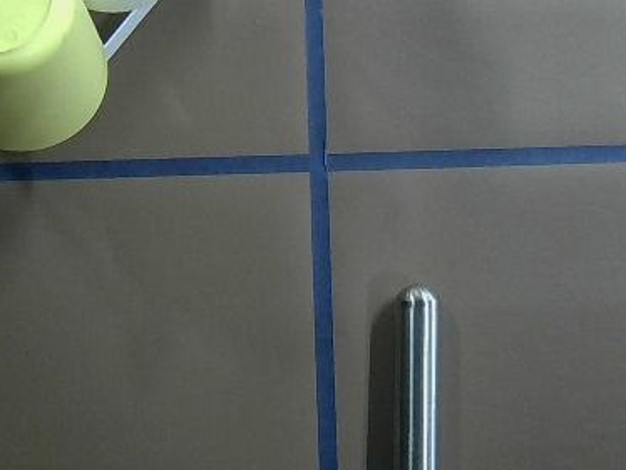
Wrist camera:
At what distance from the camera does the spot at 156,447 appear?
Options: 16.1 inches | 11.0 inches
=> 16.1 inches
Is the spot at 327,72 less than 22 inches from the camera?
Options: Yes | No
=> Yes
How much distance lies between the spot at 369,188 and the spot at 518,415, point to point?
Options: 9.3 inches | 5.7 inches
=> 5.7 inches
